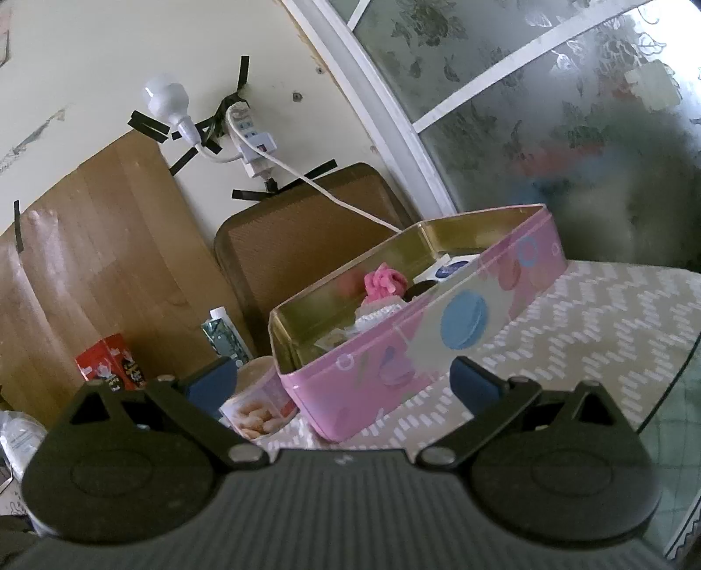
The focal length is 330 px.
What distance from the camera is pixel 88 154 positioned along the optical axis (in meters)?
0.49

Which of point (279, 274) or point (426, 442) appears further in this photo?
point (279, 274)

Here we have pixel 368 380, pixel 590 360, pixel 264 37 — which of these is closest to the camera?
pixel 590 360

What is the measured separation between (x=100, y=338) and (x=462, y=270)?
0.65 metres

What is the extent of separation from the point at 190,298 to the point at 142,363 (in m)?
0.17

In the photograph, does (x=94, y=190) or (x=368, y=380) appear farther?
(x=94, y=190)

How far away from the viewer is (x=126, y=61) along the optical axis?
49.7 centimetres

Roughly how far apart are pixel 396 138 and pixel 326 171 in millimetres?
164

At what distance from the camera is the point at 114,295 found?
520 millimetres

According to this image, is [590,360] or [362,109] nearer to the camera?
[590,360]

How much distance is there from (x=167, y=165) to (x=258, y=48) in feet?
1.12

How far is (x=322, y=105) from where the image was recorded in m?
0.63

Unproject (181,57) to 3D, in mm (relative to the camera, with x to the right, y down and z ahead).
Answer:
(-370, -514, 535)

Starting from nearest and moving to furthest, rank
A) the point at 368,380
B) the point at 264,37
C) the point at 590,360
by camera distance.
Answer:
1. the point at 590,360
2. the point at 368,380
3. the point at 264,37

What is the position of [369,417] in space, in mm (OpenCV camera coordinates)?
(19, 100, 231)

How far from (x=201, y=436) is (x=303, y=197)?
0.57 meters

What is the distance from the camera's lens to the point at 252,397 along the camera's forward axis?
281mm

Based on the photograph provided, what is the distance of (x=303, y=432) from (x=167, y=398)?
206mm

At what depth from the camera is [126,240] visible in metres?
0.52

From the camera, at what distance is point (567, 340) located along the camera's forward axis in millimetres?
190

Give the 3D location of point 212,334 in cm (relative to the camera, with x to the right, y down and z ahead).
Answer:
(-22.5, 8.5, 52.1)

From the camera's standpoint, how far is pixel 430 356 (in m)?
0.24

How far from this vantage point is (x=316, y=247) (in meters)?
0.59
